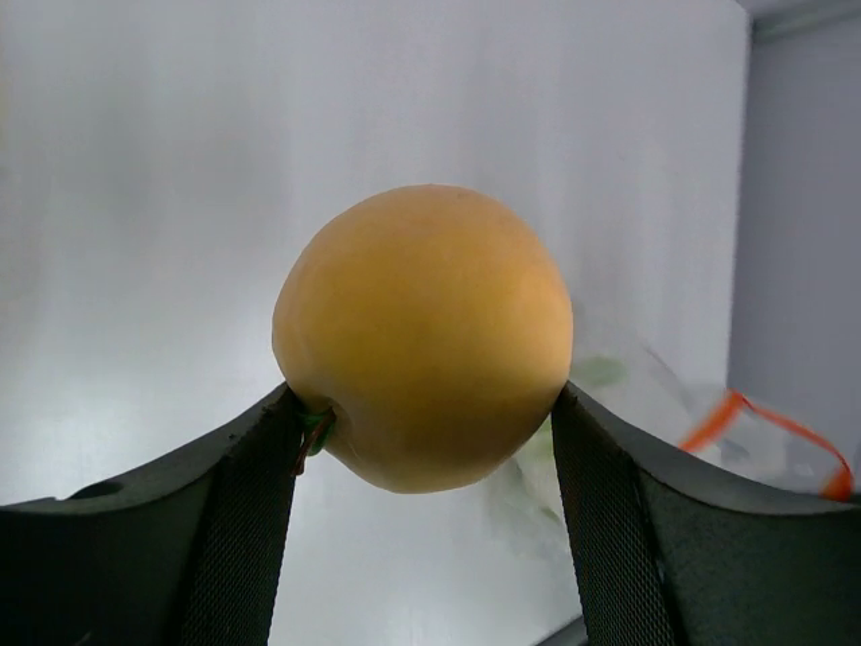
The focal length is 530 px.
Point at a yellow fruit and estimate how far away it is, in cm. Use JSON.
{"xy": [423, 322], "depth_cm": 11.2}
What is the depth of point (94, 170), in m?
0.235
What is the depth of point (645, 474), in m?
0.083
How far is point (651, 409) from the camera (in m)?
0.599
